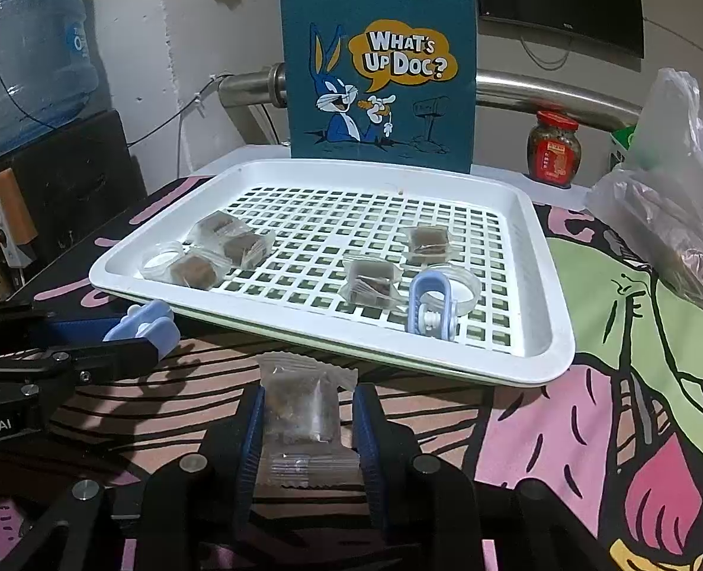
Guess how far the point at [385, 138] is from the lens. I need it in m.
Approximately 0.465 m.

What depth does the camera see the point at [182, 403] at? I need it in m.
Approximately 0.172 m.

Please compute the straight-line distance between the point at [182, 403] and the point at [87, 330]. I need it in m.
Approximately 0.065 m.

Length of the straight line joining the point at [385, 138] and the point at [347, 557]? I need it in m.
Approximately 0.467 m.

